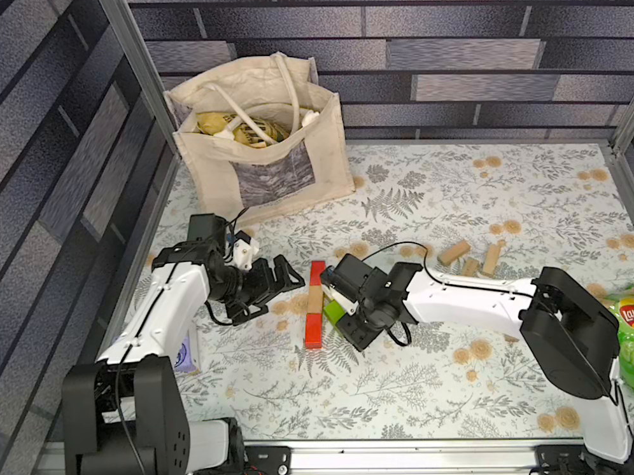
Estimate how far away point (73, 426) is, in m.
0.418
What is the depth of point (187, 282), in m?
0.573
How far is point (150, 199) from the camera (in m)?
1.150
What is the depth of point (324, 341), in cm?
89.9
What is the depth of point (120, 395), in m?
0.458
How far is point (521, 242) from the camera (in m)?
1.044
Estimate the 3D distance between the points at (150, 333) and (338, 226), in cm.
60.7
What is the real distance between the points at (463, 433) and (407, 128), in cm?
73.9
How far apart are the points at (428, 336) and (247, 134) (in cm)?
53.5
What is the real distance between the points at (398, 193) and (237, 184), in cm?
38.6
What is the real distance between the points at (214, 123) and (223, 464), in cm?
59.3
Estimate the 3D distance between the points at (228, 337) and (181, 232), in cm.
29.4
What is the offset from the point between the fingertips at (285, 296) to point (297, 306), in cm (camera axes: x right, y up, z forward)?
0.8, -4.1, 8.5
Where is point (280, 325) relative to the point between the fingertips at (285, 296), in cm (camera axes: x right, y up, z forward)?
-2.2, -7.3, 6.0
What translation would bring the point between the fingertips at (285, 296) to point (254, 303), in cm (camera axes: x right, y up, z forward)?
-3.3, 1.1, -9.2
